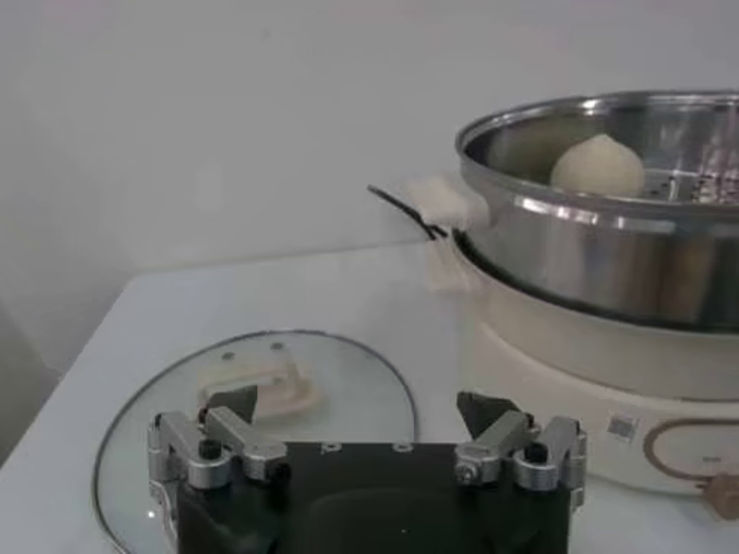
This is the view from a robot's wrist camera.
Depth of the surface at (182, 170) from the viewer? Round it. 64cm
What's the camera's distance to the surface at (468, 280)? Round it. 36cm
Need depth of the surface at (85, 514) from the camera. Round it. 37cm
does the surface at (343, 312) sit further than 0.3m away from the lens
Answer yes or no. Yes
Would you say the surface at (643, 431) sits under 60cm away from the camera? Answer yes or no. Yes
